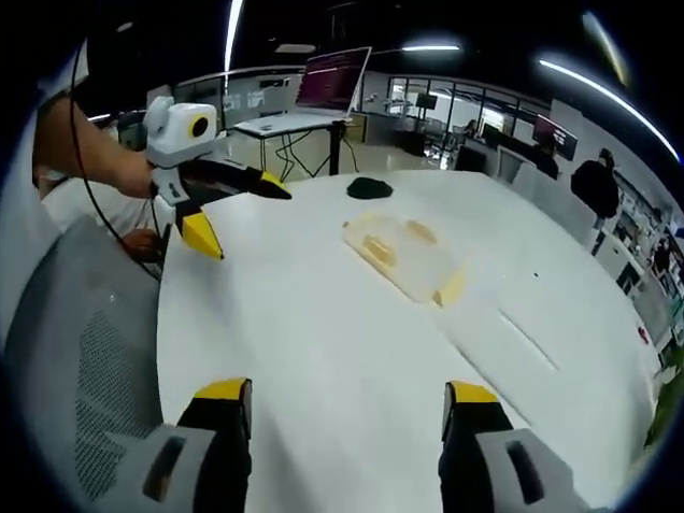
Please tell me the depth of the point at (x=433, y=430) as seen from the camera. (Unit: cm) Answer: That's 14.1 centimetres.
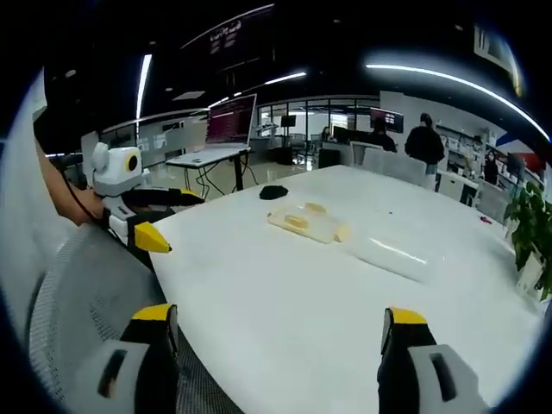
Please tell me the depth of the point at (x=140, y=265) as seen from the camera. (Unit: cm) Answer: That's 26.5 centimetres.
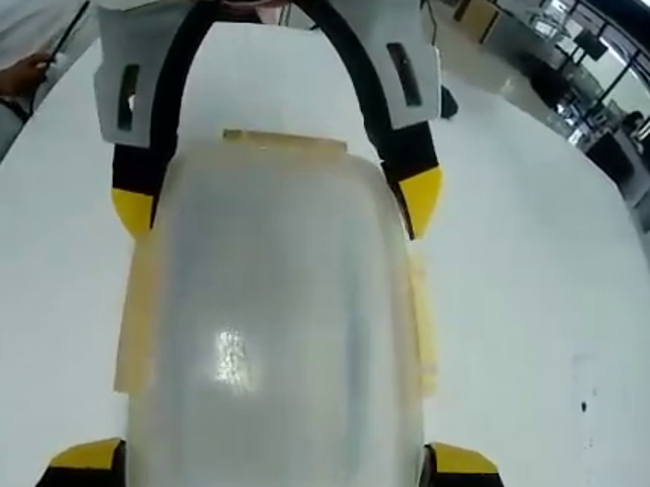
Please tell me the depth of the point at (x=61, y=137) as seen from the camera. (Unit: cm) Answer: That's 20.7 centimetres.
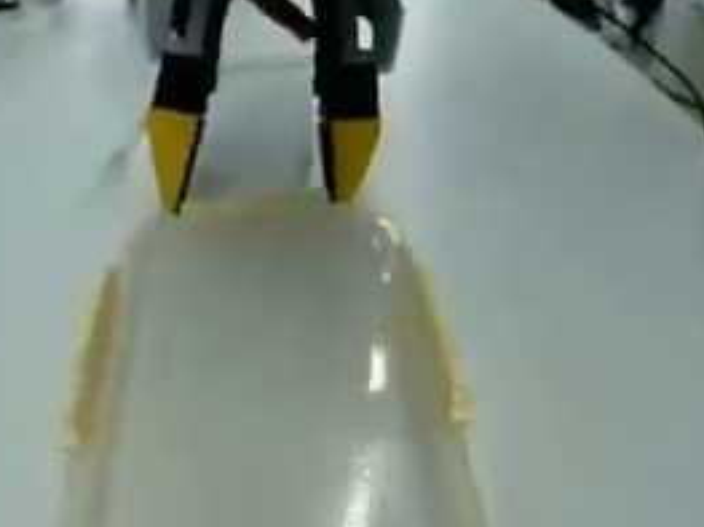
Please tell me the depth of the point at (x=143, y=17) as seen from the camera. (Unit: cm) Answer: That's 62.6 centimetres.
